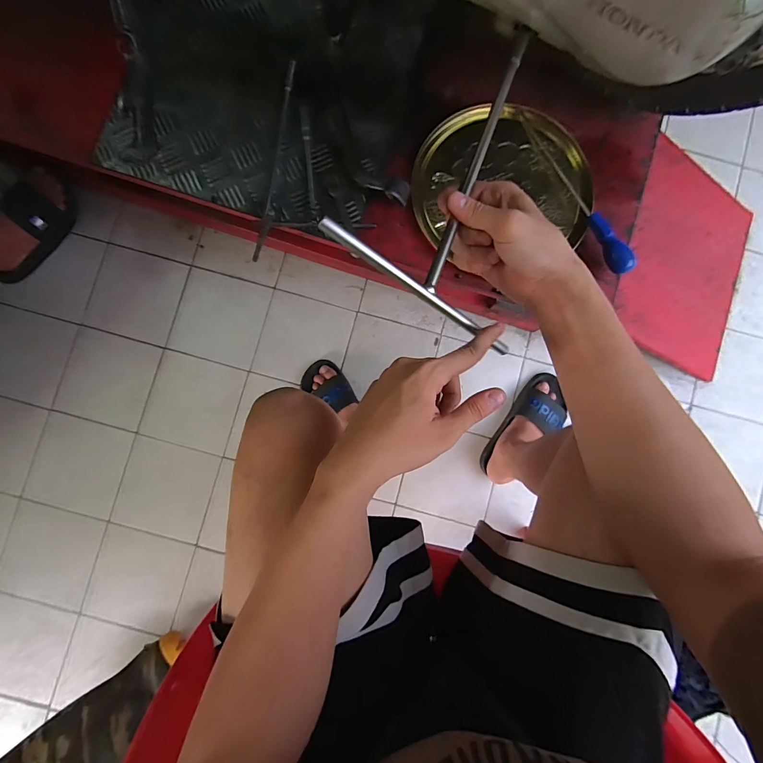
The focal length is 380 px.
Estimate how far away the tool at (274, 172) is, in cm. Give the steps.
Edge pixels: (294, 60), (257, 260)
Actual span across the line of sight ≈ 29.7 cm
Span in the image = √((294 - 257)² + (260 - 60)²) = 203 px
Distance = focal length × actual span / span in the image = 380 × 29.7 / 203 = 55.6 cm
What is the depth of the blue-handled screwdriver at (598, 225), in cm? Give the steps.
Edge pixels: (520, 109), (629, 272)
Actual span across the line of sight ≈ 28.3 cm
Span in the image = √((629 - 520)² + (272 - 109)²) = 196 px
Distance = focal length × actual span / span in the image = 380 × 28.3 / 196 = 54.9 cm
